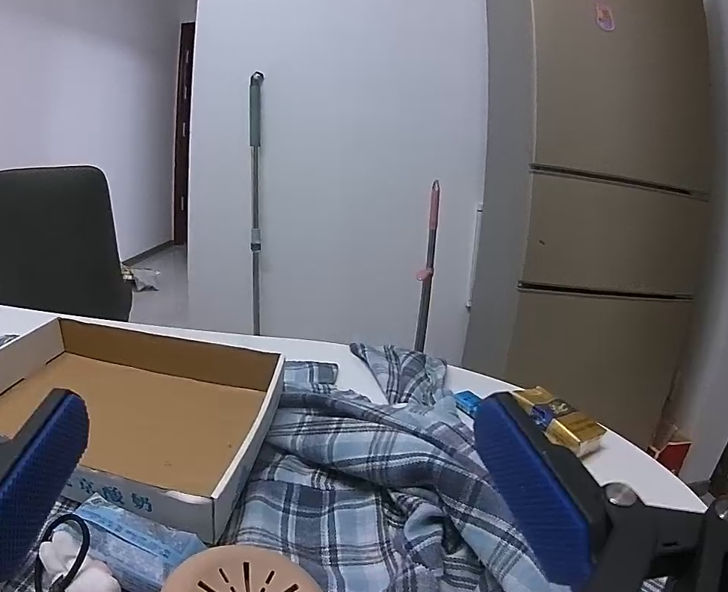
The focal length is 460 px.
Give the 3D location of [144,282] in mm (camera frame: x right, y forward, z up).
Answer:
(-1558, 3018, 80)

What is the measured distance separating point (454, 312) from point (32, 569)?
1420mm

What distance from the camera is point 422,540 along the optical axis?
0.223 metres

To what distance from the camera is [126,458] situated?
27.6 centimetres

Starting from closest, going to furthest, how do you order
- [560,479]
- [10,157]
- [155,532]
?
[560,479]
[155,532]
[10,157]

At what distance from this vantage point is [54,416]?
3.27 inches

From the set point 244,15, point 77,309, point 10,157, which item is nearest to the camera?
point 77,309

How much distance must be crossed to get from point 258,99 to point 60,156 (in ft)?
5.780

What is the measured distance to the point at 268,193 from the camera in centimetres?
140.6

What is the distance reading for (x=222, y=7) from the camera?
1.231m

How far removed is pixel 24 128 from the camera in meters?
1.849

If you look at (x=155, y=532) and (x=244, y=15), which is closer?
(x=155, y=532)

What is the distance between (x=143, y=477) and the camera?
26.3 centimetres

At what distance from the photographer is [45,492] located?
2.90 inches

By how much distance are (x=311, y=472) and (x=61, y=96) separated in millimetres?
2840

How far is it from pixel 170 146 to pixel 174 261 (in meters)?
1.121

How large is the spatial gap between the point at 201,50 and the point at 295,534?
147.2cm

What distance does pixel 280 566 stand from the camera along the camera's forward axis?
196 mm

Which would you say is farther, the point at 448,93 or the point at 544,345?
the point at 448,93

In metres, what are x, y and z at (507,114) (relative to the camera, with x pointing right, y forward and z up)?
(0.383, 1.070, 0.447)

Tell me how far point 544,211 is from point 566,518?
3.065ft

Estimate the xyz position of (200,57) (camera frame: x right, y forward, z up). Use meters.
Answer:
(-0.508, 1.280, 0.776)

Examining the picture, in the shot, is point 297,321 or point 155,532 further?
point 297,321
